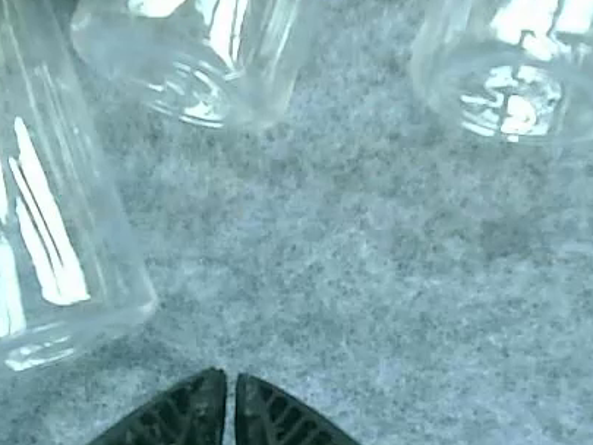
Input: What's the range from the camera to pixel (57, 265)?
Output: 0.140 meters
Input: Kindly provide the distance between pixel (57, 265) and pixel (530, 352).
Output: 0.100 meters
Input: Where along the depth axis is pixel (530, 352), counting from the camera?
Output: 0.135 meters
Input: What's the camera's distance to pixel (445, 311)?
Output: 0.137 meters
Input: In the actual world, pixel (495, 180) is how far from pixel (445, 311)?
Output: 0.030 meters
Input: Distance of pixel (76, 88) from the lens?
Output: 0.148 meters
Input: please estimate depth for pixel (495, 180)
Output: 0.142 meters
